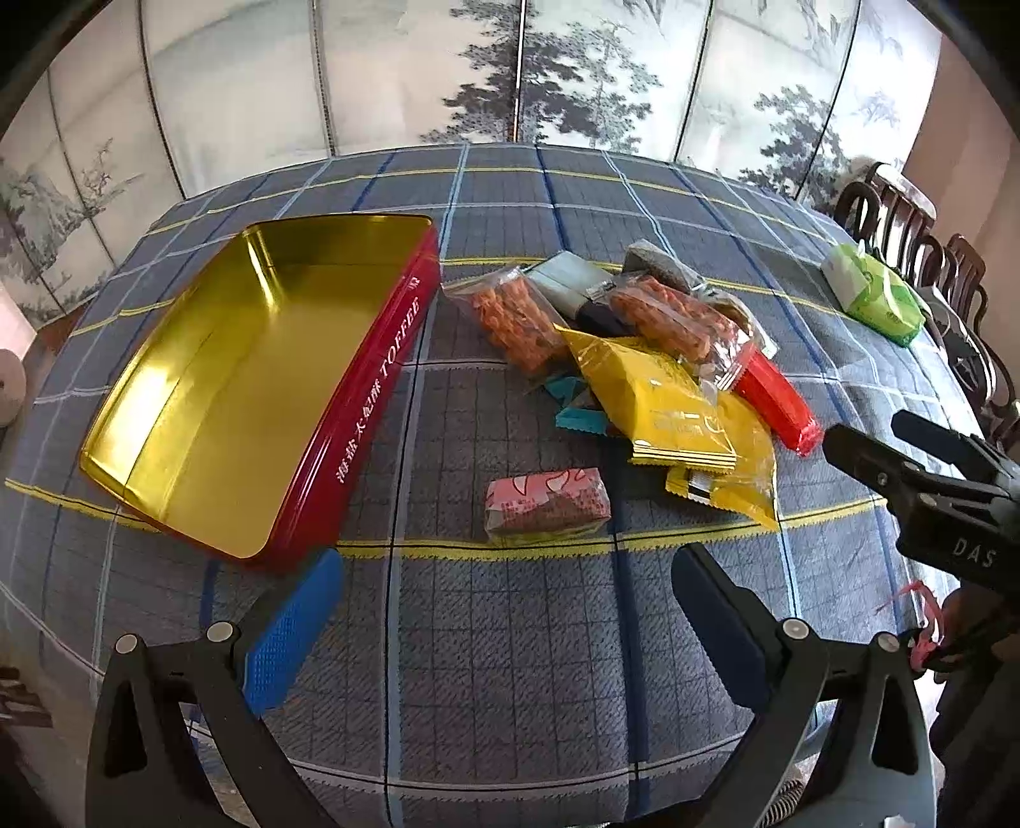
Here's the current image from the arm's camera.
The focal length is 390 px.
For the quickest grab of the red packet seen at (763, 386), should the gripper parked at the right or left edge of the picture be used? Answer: right
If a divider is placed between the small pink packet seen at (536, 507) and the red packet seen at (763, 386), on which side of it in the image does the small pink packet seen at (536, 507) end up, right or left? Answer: left
